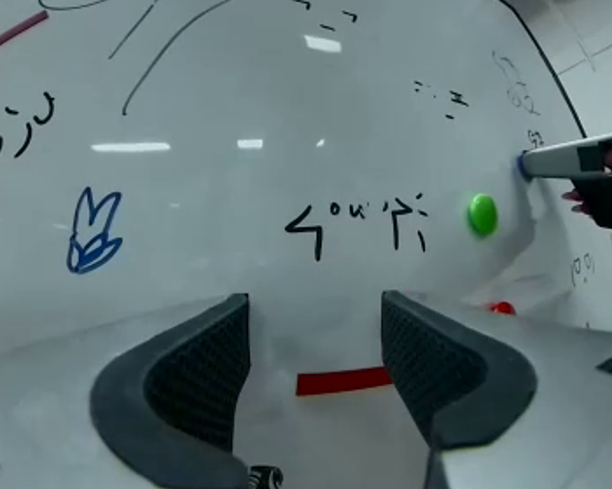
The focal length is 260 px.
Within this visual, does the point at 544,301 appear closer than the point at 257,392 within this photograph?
No

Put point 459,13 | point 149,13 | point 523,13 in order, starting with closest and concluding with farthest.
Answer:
point 149,13
point 459,13
point 523,13

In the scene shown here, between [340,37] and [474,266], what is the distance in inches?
7.71

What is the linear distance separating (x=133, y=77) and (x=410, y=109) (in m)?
0.184

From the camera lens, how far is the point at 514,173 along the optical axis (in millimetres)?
205

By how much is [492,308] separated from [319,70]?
0.202 m

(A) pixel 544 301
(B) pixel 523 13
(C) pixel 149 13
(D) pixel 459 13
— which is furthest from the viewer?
(B) pixel 523 13

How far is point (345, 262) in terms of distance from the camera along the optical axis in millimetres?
137

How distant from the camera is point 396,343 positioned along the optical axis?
0.114m

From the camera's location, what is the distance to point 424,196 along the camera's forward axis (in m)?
0.160

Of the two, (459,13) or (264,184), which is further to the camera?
(459,13)

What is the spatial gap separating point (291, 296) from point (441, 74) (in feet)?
0.755

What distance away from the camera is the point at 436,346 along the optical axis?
8.6 cm

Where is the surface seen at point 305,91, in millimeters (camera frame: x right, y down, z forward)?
(-1, -92, 141)

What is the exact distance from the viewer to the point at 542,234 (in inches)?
8.15

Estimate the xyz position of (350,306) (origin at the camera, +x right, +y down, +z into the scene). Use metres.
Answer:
(0.022, 0.031, 0.135)

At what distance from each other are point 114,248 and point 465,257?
0.650ft

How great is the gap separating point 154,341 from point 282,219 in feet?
0.245

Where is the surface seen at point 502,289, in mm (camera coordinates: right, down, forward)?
(143, 41, 175)

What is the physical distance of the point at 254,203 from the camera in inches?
4.91

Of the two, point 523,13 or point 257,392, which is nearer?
point 257,392

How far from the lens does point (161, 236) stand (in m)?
0.110

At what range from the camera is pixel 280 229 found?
12.8 cm
